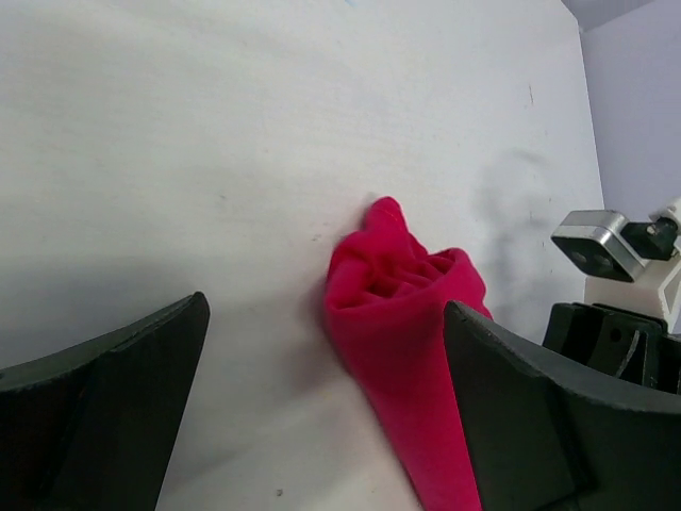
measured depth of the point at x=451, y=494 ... 20 cm
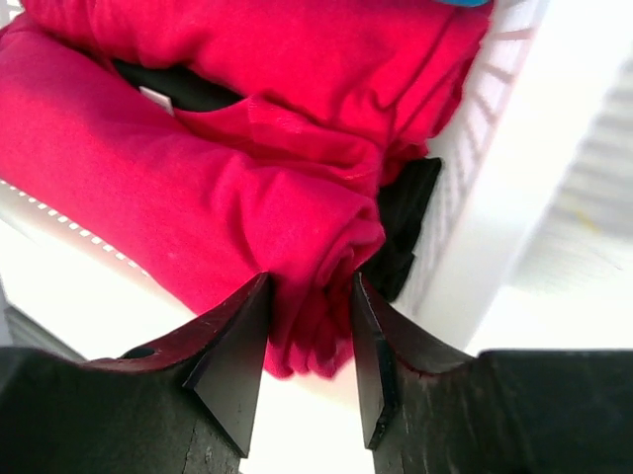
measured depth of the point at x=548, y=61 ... 8 cm
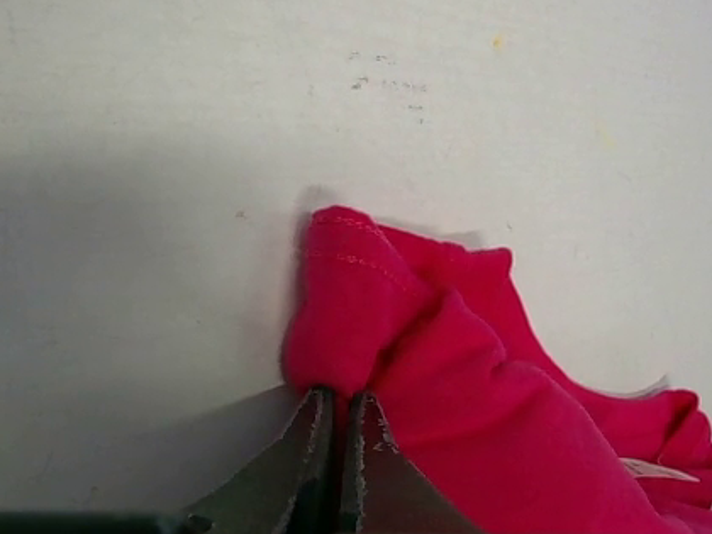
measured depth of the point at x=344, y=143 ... 16 cm
